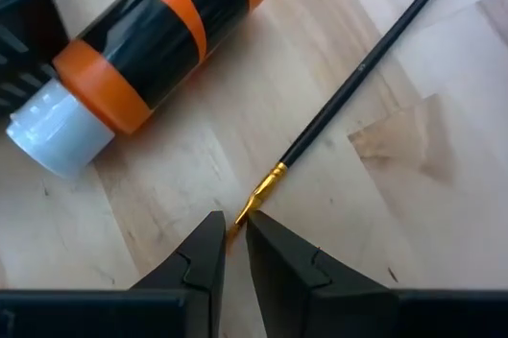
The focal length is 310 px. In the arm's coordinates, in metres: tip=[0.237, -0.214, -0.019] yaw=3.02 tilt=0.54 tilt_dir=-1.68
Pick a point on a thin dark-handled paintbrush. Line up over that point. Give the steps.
Thin dark-handled paintbrush: at (336, 102)
Spot straight below the gripper: (238, 222)
Error right in the image ≈ 0.037 m
Error up in the image ≈ 0.043 m
Image right, in the arm's axes = (cos(yaw), sin(yaw)) = (cos(3.02), sin(3.02)) = (-0.993, 0.121)
Image up, in the arm's axes = (-sin(yaw), cos(yaw)) = (-0.121, -0.993)
Move = error right · image right + error up · image up = 0.037 · (-0.993, 0.121) + 0.043 · (-0.121, -0.993) = (-0.042, -0.038) m
Target = tip + move = (0.237, -0.214) + (-0.042, -0.038) = (0.195, -0.252) m
Length of the move = √((-0.042)² + (-0.038)²) = 0.057 m
Lined up before the move (within 0.02 m)? 0.057 ≥ 0.02, so no
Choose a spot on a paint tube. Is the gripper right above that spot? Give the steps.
Paint tube: at (130, 45)
Spot straight below the gripper: (238, 222)
Error right in the image ≈ -0.032 m
Error up in the image ≈ 0.050 m
Image right, in the arm's axes = (cos(yaw), sin(yaw)) = (cos(3.02), sin(3.02)) = (-0.993, 0.121)
Image up, in the arm's axes = (-sin(yaw), cos(yaw)) = (-0.121, -0.993)
Move = error right · image right + error up · image up = -0.032 · (-0.993, 0.121) + 0.050 · (-0.121, -0.993) = (0.026, -0.054) m
Target = tip + move = (0.237, -0.214) + (0.026, -0.054) = (0.263, -0.268) m
Length of the move = √(0.026² + (-0.054)²) = 0.060 m
Lined up (within 0.02 m)? 0.060 ≥ 0.02, so no
